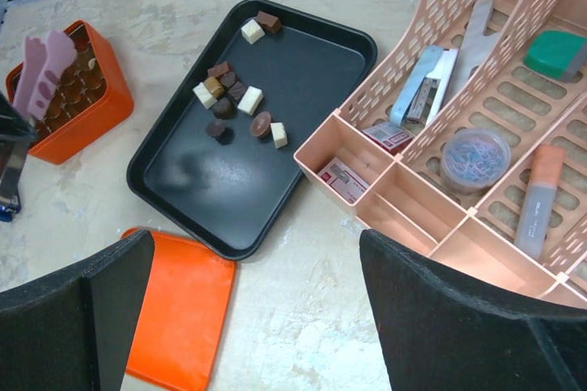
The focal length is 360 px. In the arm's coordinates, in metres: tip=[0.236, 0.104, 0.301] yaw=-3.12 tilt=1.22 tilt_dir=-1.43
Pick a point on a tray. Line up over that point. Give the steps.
Tray: pixel (217, 186)
Where the gripper would land: (340, 283)
Gap right in the picture ≈ -0.158 m
Gap up in the picture ≈ 0.136 m
Picture right, in the arm's axes = (cos(yaw), sin(yaw)) = (cos(-3.12), sin(-3.12)) = (-1.000, -0.022)
Picture up, in the arm's axes = (-sin(yaw), cos(yaw)) = (0.022, -1.000)
Move = gap right · picture right + gap up · picture up = -0.158 · (-1.000, -0.022) + 0.136 · (0.022, -1.000) = (0.161, -0.133) m
New position = tip + move = (0.236, 0.104) + (0.161, -0.133) = (0.397, -0.029) m
Length of the move = √(0.161² + (-0.133)²) = 0.209 m
Lined up already (within 0.02 m)? 0.209 ≥ 0.02, so no
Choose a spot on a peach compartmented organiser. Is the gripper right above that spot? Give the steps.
Peach compartmented organiser: pixel (540, 111)
Where the gripper would land: (340, 283)
Gap right in the picture ≈ 0.232 m
Gap up in the picture ≈ 0.177 m
Picture right, in the arm's axes = (cos(yaw), sin(yaw)) = (cos(-3.12), sin(-3.12)) = (-1.000, -0.022)
Picture up, in the arm's axes = (-sin(yaw), cos(yaw)) = (0.022, -1.000)
Move = gap right · picture right + gap up · picture up = 0.232 · (-1.000, -0.022) + 0.177 · (0.022, -1.000) = (-0.228, -0.182) m
New position = tip + move = (0.236, 0.104) + (-0.228, -0.182) = (0.008, -0.078) m
Length of the move = √((-0.228)² + (-0.182)²) = 0.292 m
Lined up (within 0.02 m)? 0.292 ≥ 0.02, so no
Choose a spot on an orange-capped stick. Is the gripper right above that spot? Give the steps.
Orange-capped stick: pixel (548, 159)
Where the gripper would land: (340, 283)
Gap right in the picture ≈ 0.220 m
Gap up in the picture ≈ 0.114 m
Picture right, in the arm's axes = (cos(yaw), sin(yaw)) = (cos(-3.12), sin(-3.12)) = (-1.000, -0.022)
Picture up, in the arm's axes = (-sin(yaw), cos(yaw)) = (0.022, -1.000)
Move = gap right · picture right + gap up · picture up = 0.220 · (-1.000, -0.022) + 0.114 · (0.022, -1.000) = (-0.217, -0.119) m
New position = tip + move = (0.236, 0.104) + (-0.217, -0.119) = (0.019, -0.015) m
Length of the move = √((-0.217)² + (-0.119)²) = 0.247 m
Lined up (within 0.02 m)? 0.247 ≥ 0.02, so no
